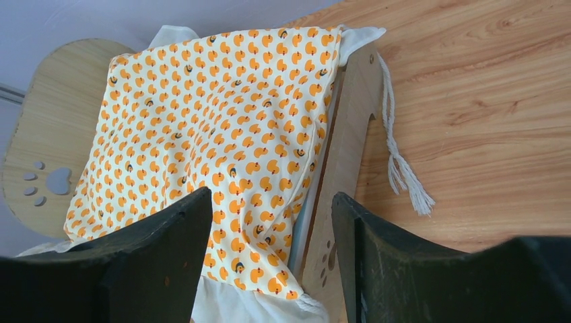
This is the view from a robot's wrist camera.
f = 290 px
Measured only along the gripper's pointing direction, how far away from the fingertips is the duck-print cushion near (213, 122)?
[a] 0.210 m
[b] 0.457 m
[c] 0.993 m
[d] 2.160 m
[a]

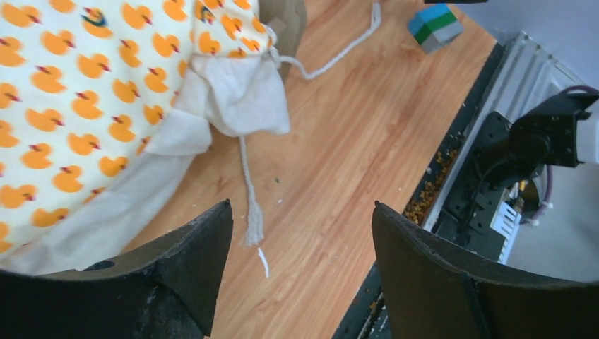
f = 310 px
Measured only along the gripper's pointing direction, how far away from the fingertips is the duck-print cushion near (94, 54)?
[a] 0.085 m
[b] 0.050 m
[a]

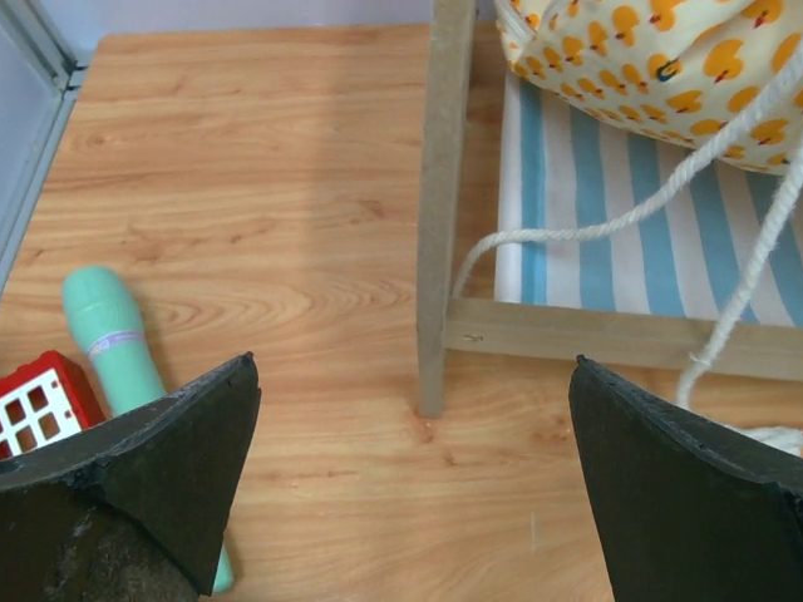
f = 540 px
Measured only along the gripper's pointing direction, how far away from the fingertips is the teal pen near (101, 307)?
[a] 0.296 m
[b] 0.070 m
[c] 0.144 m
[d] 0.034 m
[c]

